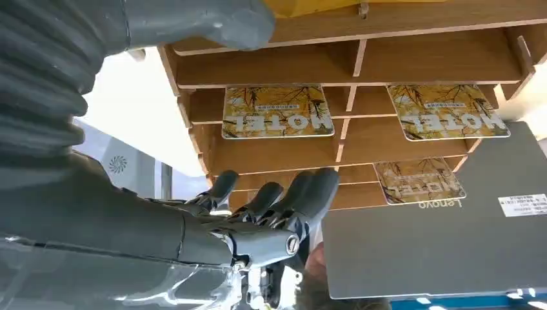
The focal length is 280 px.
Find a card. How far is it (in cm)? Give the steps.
Position in the image: (268, 112)
Endpoints: (223, 113), (328, 110)
Span in the image = sqrt((328 - 223)^2 + (113 - 110)^2) = 105 px
Physical span ≈ 5.2 cm
Distance = focal length * physical span / span in the image = 280 * 5.2 / 105 = 13.9 cm
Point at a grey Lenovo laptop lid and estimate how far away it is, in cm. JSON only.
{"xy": [409, 248], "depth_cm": 38.9}
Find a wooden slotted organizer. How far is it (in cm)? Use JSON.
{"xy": [420, 43], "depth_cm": 16.4}
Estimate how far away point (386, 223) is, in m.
0.409
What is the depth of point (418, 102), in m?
0.150
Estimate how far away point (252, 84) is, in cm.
14.8
